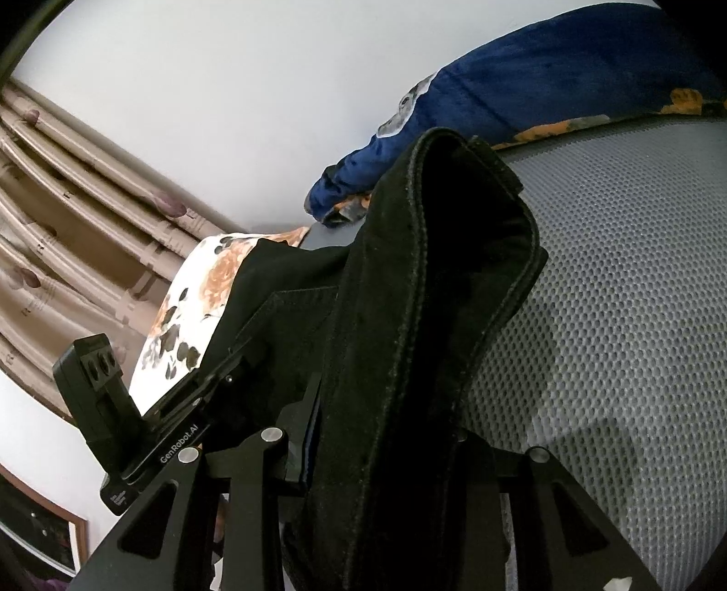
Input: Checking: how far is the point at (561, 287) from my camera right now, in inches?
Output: Roughly 7 in
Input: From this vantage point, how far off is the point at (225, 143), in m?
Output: Roughly 0.58 m
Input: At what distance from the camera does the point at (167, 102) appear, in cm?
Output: Roughly 46 cm
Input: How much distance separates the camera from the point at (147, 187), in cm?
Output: Roughly 72 cm
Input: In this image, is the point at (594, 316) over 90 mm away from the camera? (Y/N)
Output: Y
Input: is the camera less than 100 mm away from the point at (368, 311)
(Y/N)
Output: Y
